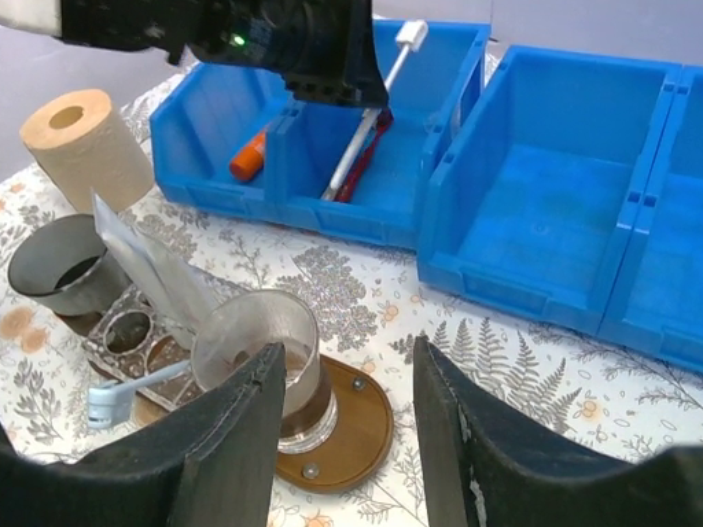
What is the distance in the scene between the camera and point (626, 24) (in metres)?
0.591

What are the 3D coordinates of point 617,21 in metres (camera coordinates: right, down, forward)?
(0.293, -0.267, 0.598)

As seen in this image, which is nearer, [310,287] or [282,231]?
[310,287]

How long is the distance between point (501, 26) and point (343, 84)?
0.383m

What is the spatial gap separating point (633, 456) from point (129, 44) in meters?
0.438

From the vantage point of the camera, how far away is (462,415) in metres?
0.092

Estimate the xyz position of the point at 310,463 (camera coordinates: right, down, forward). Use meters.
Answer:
(-0.030, 0.147, 0.390)

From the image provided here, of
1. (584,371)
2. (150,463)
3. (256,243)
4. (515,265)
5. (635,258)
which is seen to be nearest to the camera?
(150,463)

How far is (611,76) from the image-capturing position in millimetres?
490

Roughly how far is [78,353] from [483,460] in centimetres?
54.1

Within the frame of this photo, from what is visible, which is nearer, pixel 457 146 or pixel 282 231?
pixel 457 146

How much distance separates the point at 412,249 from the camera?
0.500 m

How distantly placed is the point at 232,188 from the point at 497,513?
20.54 inches

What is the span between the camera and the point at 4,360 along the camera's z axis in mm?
536

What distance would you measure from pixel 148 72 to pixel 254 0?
0.582 meters

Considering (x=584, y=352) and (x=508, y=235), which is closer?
(x=584, y=352)

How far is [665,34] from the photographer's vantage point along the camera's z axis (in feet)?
1.868

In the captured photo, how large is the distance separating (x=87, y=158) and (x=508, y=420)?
1.985 feet

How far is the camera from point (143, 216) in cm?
63.8

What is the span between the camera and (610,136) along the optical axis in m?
0.534

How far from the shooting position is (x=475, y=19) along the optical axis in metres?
0.735

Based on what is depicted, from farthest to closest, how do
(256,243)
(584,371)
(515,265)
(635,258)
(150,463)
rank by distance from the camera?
(256,243) > (515,265) > (584,371) > (635,258) > (150,463)

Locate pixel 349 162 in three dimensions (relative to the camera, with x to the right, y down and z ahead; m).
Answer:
(-0.002, -0.112, 0.604)
